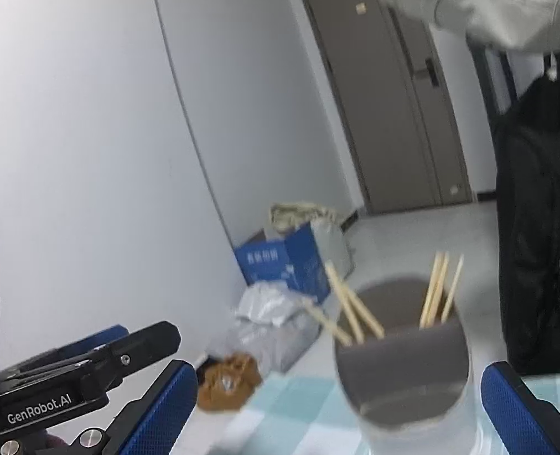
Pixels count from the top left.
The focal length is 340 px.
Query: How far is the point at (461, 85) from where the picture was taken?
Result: 194cm.
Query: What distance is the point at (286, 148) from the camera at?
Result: 202cm.
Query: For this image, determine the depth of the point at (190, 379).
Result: 11cm.
